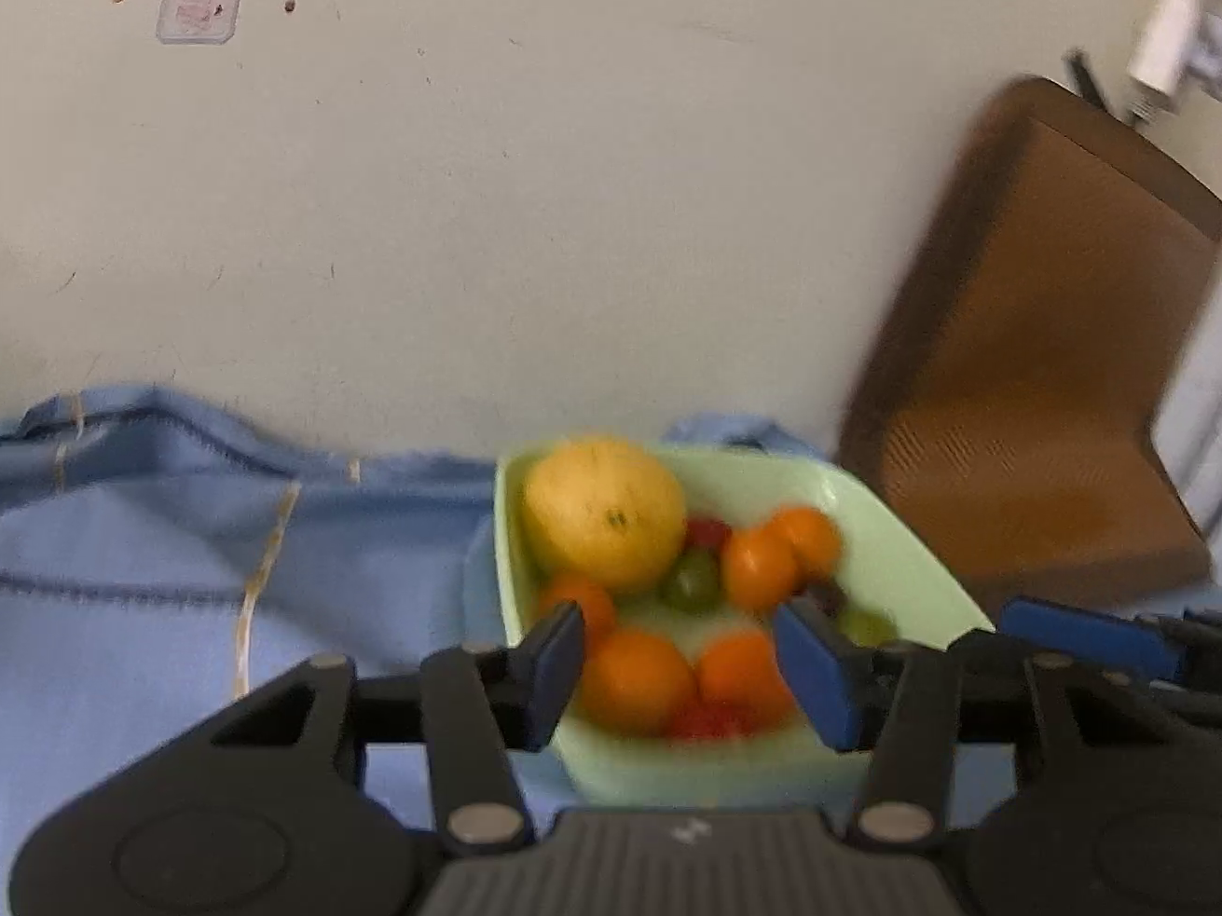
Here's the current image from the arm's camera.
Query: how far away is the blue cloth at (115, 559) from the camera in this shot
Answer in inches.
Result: ~7.8 in
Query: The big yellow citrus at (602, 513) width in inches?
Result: ~2.6 in
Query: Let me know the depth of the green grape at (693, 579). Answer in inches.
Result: ~11.0 in
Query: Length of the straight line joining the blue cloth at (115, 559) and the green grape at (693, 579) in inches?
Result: ~9.4 in
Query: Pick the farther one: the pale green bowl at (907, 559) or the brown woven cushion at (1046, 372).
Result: the brown woven cushion
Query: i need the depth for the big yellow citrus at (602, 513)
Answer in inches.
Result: ~9.8 in
